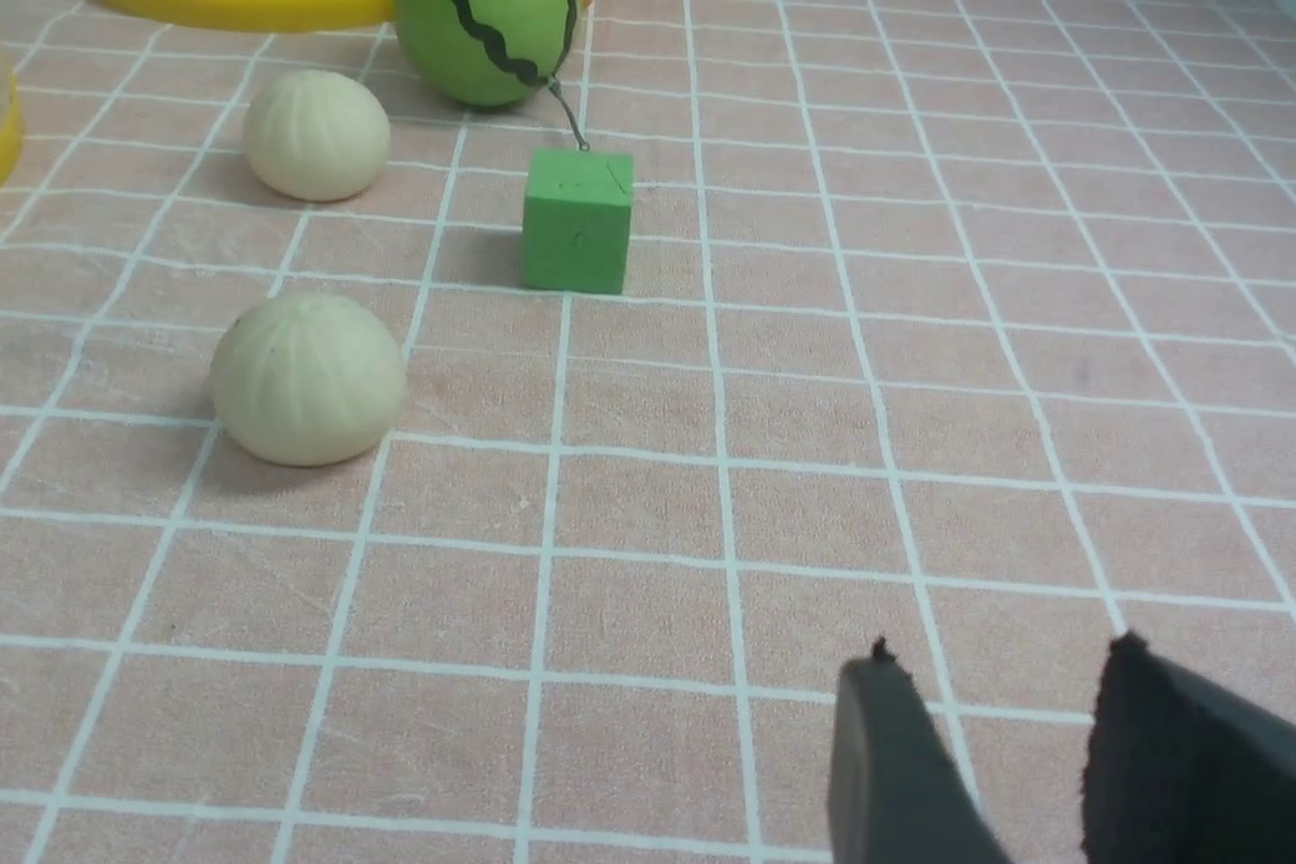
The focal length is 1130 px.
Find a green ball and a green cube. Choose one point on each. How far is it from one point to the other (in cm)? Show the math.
Green ball: pixel (486, 47), depth ≈ 45.0 cm
Green cube: pixel (579, 182), depth ≈ 38.4 cm
Gap across the image ≈ 7.9 cm
Depth gap = 45.0 - 38.4 = 6.6 cm
Straight-line distance = sqrt(gap across the image^2 + depth gap^2) = sqrt(7.9^2 + 6.6^2) = 10.3 cm
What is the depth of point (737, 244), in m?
0.42
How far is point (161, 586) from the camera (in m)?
0.29
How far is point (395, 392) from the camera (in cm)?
32.2
